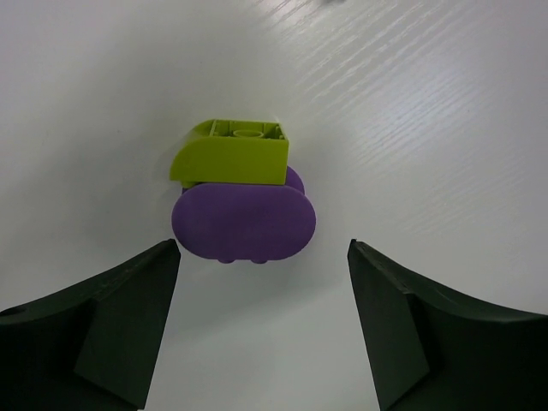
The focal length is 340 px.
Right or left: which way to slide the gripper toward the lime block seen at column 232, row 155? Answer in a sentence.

Relative to my fingers, the lime block seen at column 232, row 155 is on my left.

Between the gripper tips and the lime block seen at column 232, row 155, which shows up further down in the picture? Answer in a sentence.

The gripper tips are further down in the picture.

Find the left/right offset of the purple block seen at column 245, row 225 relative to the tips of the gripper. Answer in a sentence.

The off-center distance of the purple block seen at column 245, row 225 from the gripper centerline is 0.3 inches to the left.

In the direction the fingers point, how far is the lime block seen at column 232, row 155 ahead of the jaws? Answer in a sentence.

The lime block seen at column 232, row 155 lies ahead of the gripper tips, along the gripper axis, by 0.8 inches.

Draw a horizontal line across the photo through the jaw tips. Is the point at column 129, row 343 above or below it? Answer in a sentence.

The point at column 129, row 343 appears below the jaw tips in the photo.

